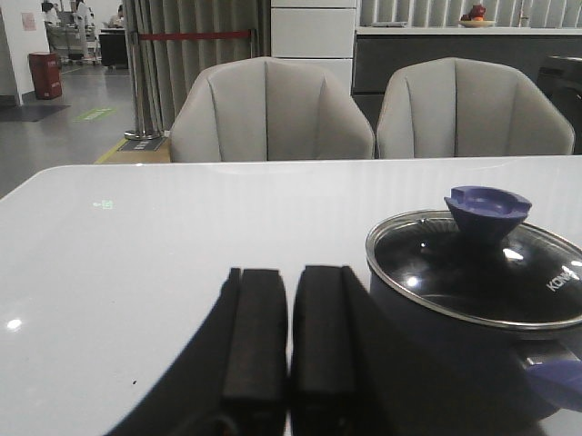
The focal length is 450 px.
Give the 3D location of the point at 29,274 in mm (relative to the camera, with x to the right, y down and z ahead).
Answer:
(-282, 81, 487)

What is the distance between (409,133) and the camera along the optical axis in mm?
1110

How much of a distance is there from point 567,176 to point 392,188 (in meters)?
0.324

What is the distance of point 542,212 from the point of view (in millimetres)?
656

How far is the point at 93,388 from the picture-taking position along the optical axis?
1.120 ft

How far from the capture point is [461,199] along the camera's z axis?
0.349 m

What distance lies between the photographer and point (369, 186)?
0.745m

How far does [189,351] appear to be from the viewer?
81 mm

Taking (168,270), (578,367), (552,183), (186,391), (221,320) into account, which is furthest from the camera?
(552,183)

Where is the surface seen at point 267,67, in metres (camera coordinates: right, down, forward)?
(-0.058, -0.327, 1.109)

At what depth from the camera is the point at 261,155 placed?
111.5 cm

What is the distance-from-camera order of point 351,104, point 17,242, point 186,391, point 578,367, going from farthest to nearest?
point 351,104, point 17,242, point 578,367, point 186,391

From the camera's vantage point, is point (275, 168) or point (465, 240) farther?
point (275, 168)

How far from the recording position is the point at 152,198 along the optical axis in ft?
2.243

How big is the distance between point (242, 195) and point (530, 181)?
490mm

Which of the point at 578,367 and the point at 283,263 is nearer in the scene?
the point at 578,367

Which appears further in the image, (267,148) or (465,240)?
(267,148)

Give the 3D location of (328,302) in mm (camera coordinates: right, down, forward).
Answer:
(8, 23, 99)

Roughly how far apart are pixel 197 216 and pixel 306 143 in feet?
1.718

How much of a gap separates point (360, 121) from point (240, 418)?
101.4 centimetres

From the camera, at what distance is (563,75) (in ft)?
6.375

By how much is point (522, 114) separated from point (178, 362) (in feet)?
3.936

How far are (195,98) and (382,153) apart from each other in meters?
0.450
